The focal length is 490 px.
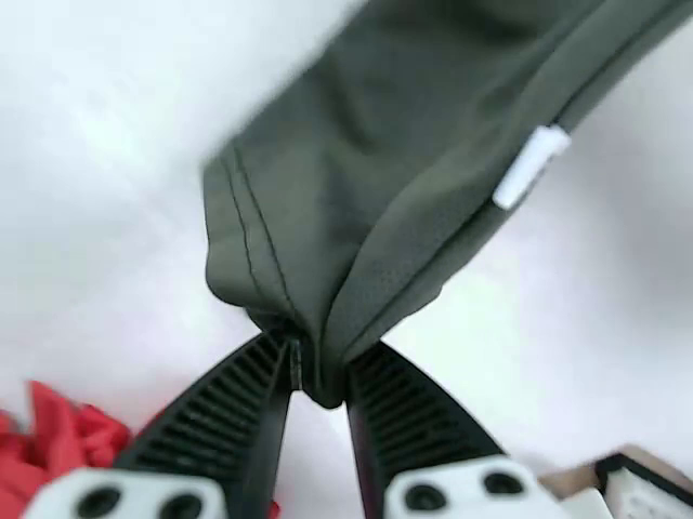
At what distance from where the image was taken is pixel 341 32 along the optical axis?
0.210 meters

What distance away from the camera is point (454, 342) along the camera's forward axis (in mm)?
256

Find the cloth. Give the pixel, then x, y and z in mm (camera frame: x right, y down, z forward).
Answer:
[60,433], at (-158, 96, 270)

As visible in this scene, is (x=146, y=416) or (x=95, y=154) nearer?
(x=95, y=154)

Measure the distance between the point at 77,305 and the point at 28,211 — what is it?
5.6 cm

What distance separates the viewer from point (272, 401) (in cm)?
10.2

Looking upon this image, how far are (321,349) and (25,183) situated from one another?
21.3cm

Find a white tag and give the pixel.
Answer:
[532,168]

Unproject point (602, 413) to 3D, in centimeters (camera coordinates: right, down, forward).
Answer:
(13.5, 8.2, 25.9)

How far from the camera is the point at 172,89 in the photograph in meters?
0.227

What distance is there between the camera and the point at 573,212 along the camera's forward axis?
23.0 centimetres

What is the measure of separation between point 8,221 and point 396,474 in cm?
26.4

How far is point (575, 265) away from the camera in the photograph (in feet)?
0.780

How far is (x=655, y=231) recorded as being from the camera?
229 millimetres

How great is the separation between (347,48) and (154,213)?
12.5 cm

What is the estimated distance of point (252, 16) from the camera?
213 millimetres

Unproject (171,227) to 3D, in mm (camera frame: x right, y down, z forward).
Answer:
(-90, -16, 251)

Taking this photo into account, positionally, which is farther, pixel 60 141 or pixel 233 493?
pixel 60 141

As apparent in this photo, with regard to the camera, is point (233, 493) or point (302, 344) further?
point (302, 344)
